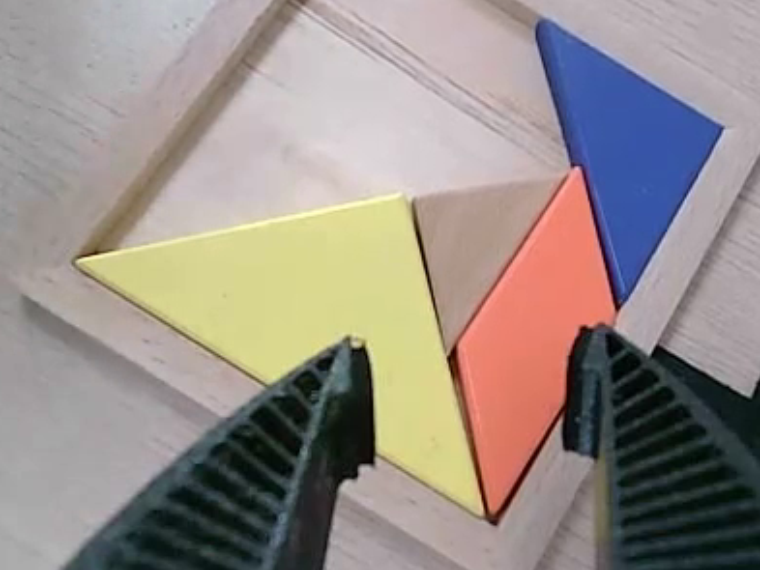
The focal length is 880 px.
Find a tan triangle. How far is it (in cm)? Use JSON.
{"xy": [474, 228], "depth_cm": 18.7}
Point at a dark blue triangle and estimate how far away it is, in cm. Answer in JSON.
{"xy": [641, 145], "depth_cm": 19.7}
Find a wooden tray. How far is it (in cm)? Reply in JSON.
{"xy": [362, 64], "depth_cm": 20.0}
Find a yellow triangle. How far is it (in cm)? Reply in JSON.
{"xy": [267, 292], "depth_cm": 18.1}
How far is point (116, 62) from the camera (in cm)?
19.6
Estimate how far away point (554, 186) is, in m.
0.190
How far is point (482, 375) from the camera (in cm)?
18.1
